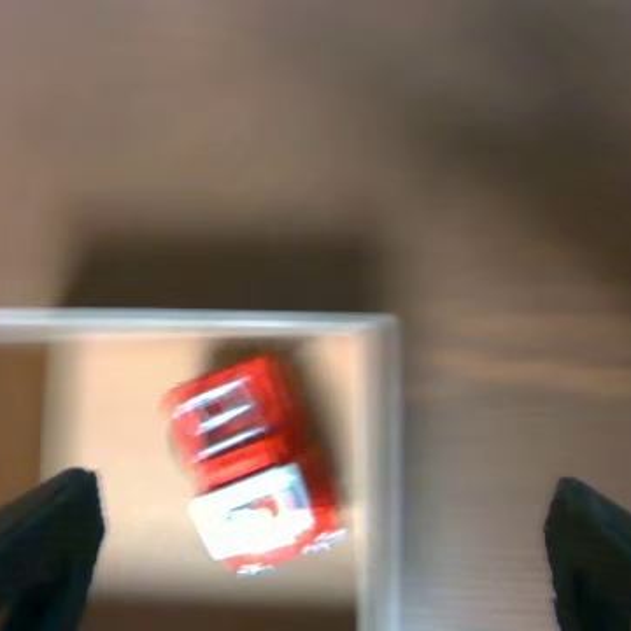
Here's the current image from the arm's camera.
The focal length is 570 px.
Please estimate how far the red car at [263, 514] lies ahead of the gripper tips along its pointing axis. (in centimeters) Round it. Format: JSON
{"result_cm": 10}
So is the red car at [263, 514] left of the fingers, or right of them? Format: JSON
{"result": "left"}
